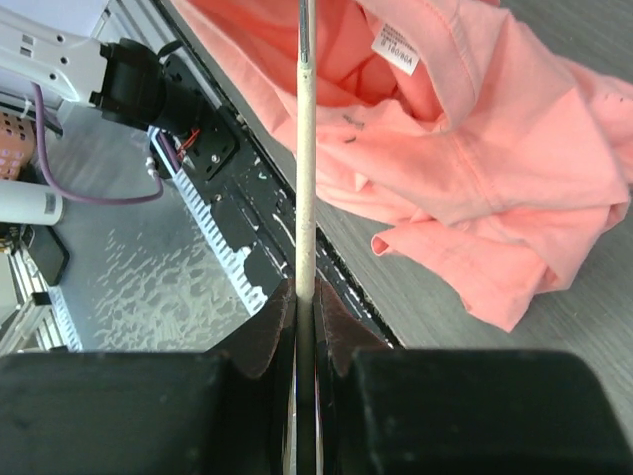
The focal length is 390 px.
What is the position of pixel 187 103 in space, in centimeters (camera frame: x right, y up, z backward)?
(-16.2, 16.8, -49.1)

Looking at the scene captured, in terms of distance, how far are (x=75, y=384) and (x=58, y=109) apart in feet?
2.860

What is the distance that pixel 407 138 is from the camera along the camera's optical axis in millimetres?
276

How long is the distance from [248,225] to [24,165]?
58.5cm

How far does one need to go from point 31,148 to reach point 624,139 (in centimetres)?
90.8

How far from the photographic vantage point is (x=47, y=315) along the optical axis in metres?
0.707

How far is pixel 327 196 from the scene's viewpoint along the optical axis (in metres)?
0.363

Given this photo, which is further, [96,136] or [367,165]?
[96,136]

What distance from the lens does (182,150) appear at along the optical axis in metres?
0.533

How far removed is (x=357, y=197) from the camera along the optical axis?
0.340 m

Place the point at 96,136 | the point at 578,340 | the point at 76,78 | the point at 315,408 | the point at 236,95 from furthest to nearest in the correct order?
the point at 96,136, the point at 236,95, the point at 76,78, the point at 578,340, the point at 315,408

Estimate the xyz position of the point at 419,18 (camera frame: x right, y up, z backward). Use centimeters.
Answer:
(7.0, 14.9, -26.7)

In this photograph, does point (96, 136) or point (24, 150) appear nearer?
point (96, 136)

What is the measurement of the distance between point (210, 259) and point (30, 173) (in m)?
0.522

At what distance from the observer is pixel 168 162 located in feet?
1.830

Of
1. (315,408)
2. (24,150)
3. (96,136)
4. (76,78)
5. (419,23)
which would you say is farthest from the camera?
(24,150)

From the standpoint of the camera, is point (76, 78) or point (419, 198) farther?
point (76, 78)

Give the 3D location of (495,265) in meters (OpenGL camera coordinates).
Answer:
(0.142, -0.022, -0.312)

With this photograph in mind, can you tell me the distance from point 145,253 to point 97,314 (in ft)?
0.506

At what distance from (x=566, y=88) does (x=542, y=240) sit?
3.95 inches

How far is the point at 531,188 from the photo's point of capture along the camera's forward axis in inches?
10.30

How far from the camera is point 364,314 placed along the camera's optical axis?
1.302 feet

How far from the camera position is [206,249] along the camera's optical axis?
0.508 m
